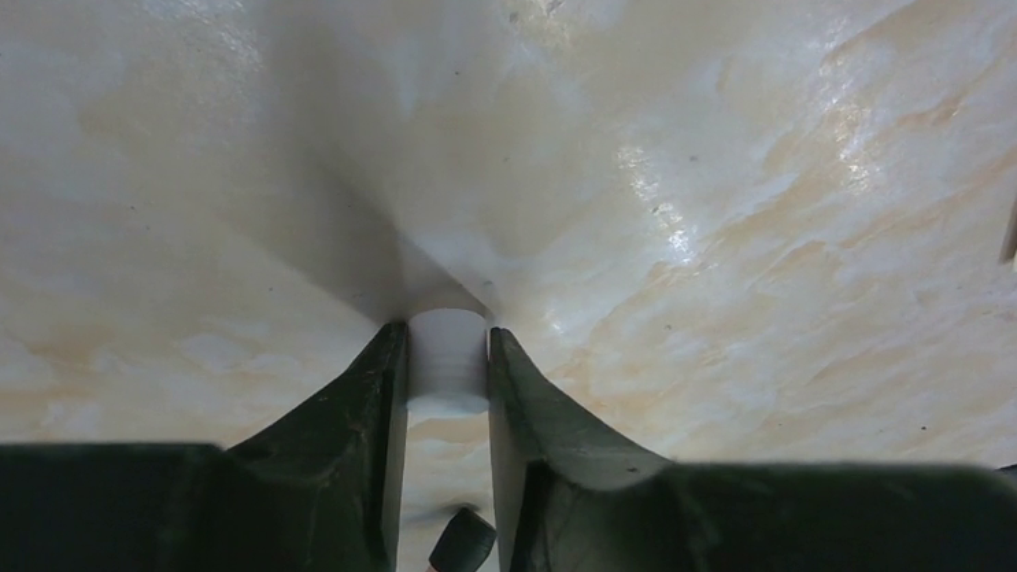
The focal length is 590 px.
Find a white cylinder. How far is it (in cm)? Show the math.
Position in the image: (446, 329)
Edge pixels: (448, 309), (448, 416)
Size in the image = 416 − 309 = 107 px
Actual size ≈ 2.5 cm
Distance from the camera = focal length × actual size / size in the image = 590 × 2.5 / 107 = 13.8 cm
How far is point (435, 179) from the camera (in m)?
0.115
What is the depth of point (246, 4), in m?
0.087
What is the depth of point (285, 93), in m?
0.098
